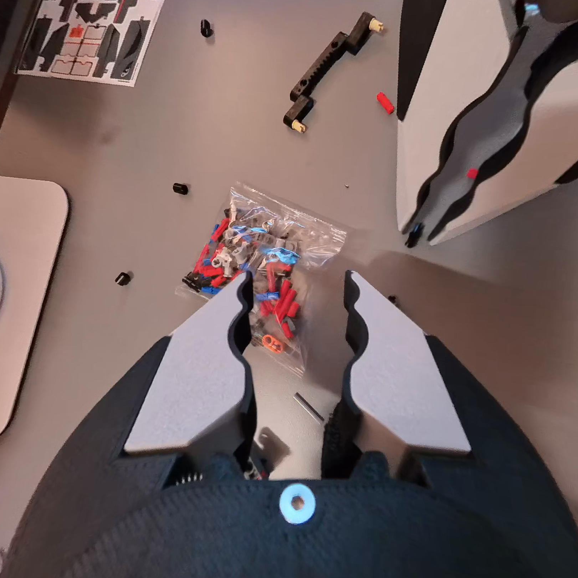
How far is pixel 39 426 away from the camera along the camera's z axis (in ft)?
0.755

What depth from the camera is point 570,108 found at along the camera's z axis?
92mm

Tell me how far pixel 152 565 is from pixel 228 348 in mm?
51

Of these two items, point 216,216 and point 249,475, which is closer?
point 249,475

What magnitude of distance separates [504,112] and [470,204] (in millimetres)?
91

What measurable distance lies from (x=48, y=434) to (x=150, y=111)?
27.3 cm

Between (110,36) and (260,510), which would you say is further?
(110,36)

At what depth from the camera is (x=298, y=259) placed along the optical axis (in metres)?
0.190

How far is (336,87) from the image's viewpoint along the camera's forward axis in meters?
0.207

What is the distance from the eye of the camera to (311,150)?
20.5 centimetres

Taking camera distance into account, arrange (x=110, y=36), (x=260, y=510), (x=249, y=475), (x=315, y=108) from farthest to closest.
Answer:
(x=110, y=36) > (x=315, y=108) > (x=249, y=475) > (x=260, y=510)

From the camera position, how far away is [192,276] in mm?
204

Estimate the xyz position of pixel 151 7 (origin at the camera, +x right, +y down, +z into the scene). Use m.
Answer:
(-0.120, -0.245, 0.272)

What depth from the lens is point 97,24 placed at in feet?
0.949

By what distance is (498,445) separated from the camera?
0.190 ft

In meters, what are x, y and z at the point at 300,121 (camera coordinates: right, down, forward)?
(0.009, -0.117, 0.210)

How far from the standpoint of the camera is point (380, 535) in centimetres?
4.3

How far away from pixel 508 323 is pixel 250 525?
6.60 inches

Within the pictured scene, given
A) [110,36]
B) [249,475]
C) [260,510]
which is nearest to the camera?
[260,510]

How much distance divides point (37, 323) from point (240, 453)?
0.696 feet

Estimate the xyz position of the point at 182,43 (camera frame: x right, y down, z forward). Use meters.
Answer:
(-0.088, -0.202, 0.255)

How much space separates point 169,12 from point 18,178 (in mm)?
200

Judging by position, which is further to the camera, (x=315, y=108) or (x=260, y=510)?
(x=315, y=108)
